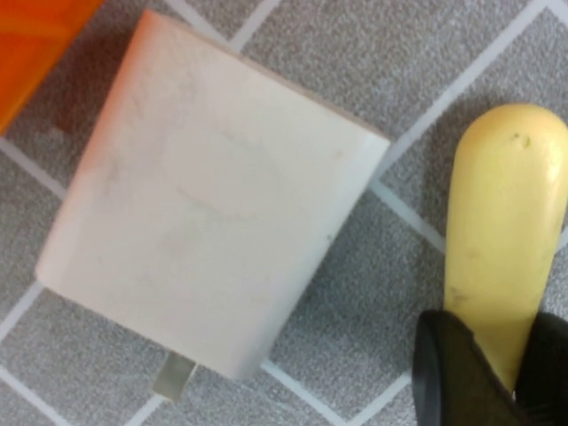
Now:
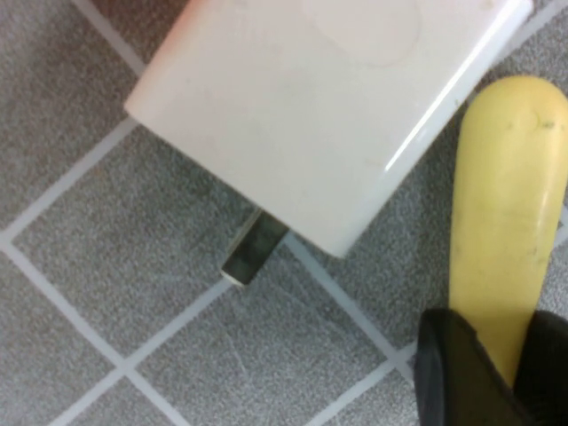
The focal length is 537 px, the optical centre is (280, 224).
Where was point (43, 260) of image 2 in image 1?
[19, 370]
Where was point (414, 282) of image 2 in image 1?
[353, 361]
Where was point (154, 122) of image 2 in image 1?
[59, 286]
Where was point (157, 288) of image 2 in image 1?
[119, 386]
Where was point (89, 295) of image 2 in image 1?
[62, 397]
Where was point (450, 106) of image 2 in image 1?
[324, 242]
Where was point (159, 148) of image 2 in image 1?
hidden
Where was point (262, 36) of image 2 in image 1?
[139, 204]
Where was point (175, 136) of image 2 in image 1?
[78, 296]
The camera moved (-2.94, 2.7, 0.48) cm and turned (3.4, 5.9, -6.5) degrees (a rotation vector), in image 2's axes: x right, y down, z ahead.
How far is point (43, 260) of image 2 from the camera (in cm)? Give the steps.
In image 1: (19, 370)
Lens distortion: small
With the camera's turn undone = (19, 370) rotated by (-3.4, -5.9, 6.5) degrees = (-77, 378)
Shift in x = -77 - 43 = -120 px
Pixels from centre = -77 - 280 = -357 px
Depth = (focal length * move right - pixels from centre * move ahead) / shift = (537 * (-2.94) - (-357) * 0.48) / (-120) = (-1578.78 - (-171.36)) / (-120) = -1407.42 / (-120) = 11.7 cm
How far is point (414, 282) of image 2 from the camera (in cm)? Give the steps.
In image 1: (353, 361)
Lens distortion: small
With the camera's turn undone = (353, 361) rotated by (-3.4, -5.9, 6.5) degrees = (280, 399)
Shift in x = 280 - 414 = -134 px
Pixels from centre = 280 - 280 = 0 px
Depth = (focal length * move right - pixels from centre * move ahead) / shift = (537 * (-2.94) - 0 * 0.48) / (-134) = (-1578.78 - 0) / (-134) = -1578.78 / (-134) = 11.8 cm
